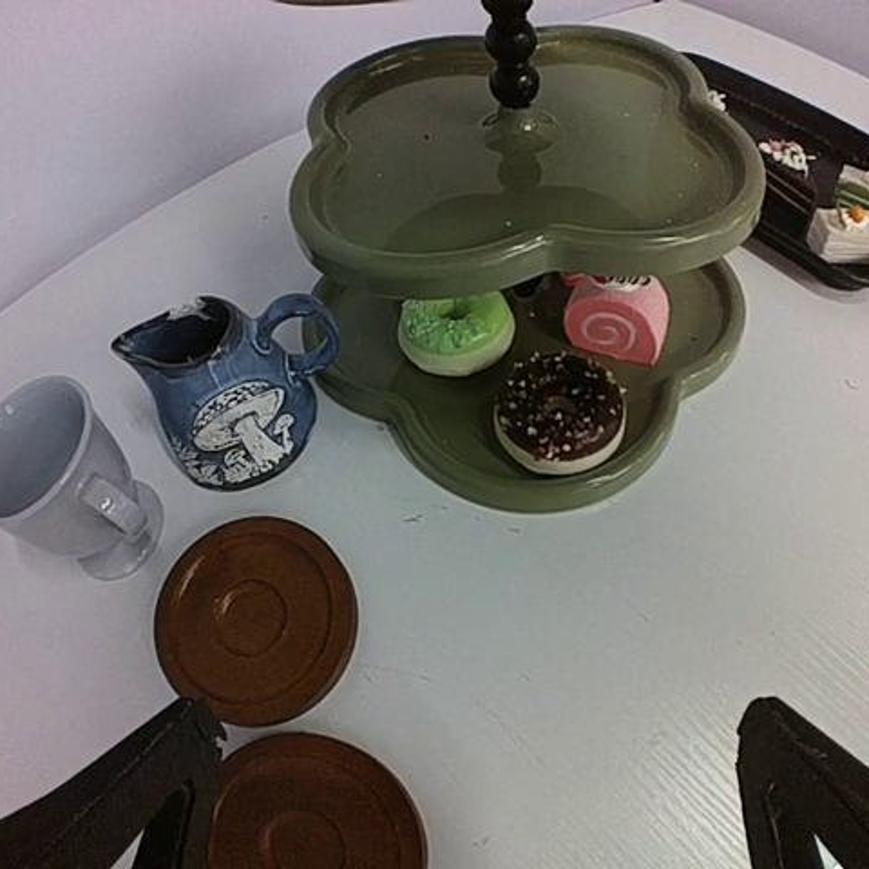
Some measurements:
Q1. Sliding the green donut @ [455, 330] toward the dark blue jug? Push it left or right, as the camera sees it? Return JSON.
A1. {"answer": "left"}

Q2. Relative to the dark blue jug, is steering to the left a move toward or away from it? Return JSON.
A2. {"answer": "toward"}

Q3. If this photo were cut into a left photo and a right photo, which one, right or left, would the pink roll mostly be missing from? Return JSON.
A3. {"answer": "left"}

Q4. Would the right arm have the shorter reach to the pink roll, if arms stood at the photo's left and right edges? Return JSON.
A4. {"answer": "yes"}

